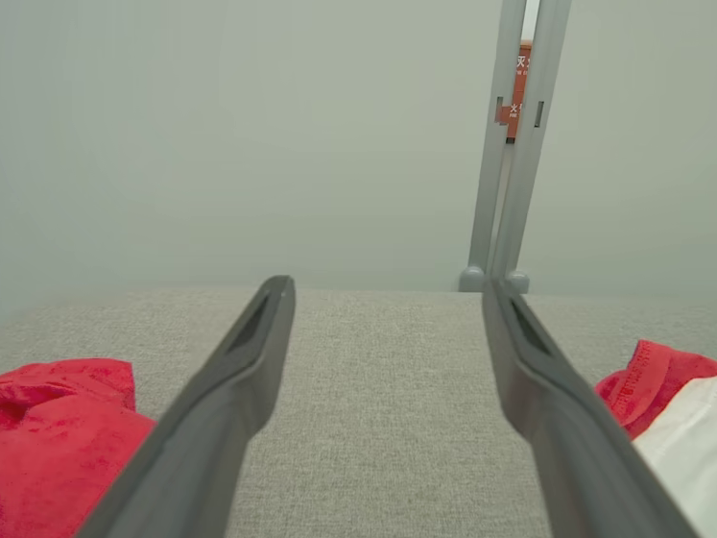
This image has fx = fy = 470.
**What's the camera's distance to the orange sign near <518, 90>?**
Looks like 63.2 cm.

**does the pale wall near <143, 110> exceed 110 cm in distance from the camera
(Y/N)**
N

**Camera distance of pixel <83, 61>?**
61.9 cm from the camera.

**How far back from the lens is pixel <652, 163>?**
65.7 cm, roughly.

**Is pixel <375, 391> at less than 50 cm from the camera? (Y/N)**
Y

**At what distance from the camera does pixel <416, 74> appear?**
62.5 cm, roughly.

